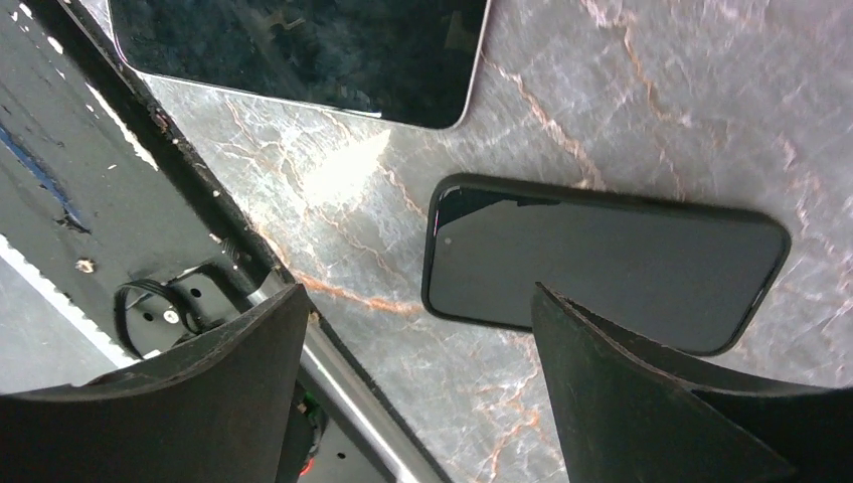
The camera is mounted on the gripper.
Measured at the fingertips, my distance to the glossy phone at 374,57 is 93 mm.
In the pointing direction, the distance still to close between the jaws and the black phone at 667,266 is 31 mm.
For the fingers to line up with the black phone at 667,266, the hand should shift 110 mm right.
